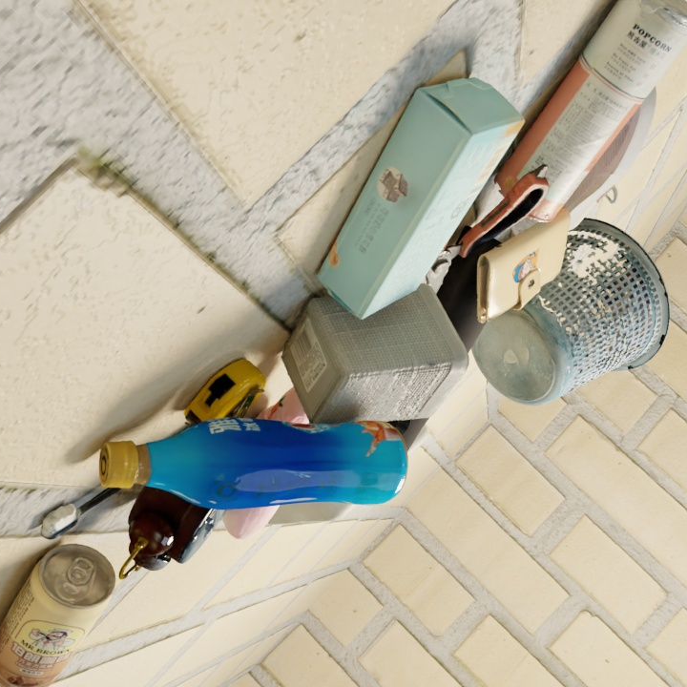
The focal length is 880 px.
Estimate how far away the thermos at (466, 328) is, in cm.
88.3
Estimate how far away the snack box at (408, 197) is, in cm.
61.4
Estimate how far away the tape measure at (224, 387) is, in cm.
65.5
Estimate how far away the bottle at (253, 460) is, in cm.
62.4
